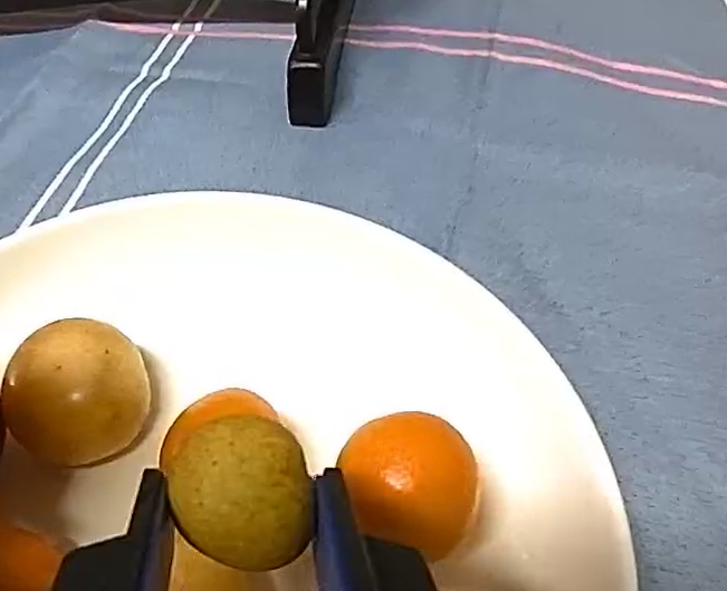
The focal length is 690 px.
(1) Could you estimate how much farther the spot at pixel (369, 8) is from the camera than the spot at pixel (5, 321)?
Solution: About 13.3 centimetres.
(2) Is the spot at pixel (679, 382) less than 32 centimetres from the camera?
Solution: Yes.
(3) What depth does the camera see the spot at pixel (666, 551) at?
Solution: About 17.4 centimetres.
(4) Along the viewing direction, how far away is the spot at pixel (221, 371)?
Solution: About 21.0 centimetres.
(5) Could you estimate how far the spot at pixel (680, 76) is from the camera?
Solution: About 28.6 centimetres.
